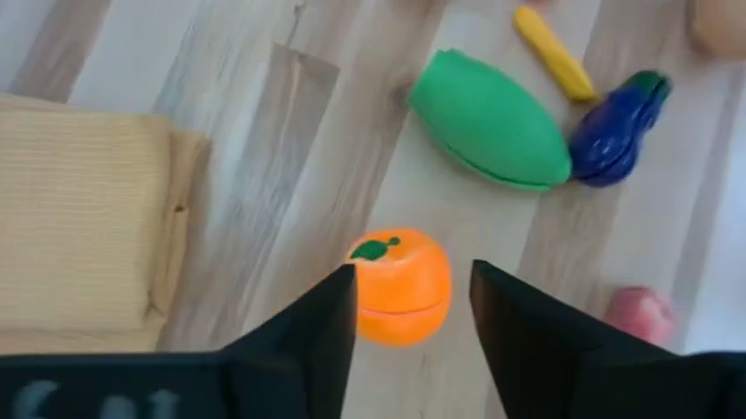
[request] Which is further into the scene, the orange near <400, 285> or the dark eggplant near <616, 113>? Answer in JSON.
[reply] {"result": "dark eggplant"}
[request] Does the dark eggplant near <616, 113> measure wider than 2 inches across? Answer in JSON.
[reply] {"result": false}
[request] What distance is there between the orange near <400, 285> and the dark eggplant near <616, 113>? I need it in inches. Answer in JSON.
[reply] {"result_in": 5.7}
